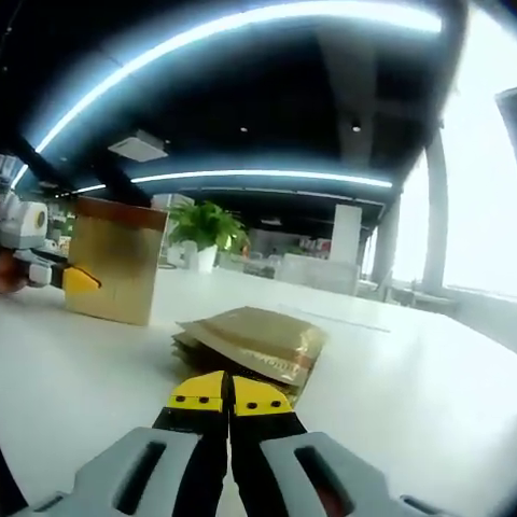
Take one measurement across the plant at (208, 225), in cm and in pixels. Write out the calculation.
Real span ≈ 29.6 cm
Endpoints: (174, 227), (242, 224)
Span in pixels = √((242 − 174)² + (227 − 224)²) = 68 px
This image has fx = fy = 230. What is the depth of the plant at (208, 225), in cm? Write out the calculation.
Distance from the camera = focal length × real span ÷ span in pixels = 230 × 29.6 ÷ 68 = 100.1 cm
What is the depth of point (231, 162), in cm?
417.2
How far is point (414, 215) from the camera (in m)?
2.752
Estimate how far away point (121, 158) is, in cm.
404.2
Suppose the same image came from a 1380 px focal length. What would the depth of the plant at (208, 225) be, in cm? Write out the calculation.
Distance from the camera = focal length × real span ÷ span in pixels = 1380 × 29.6 ÷ 68 = 600.7 cm
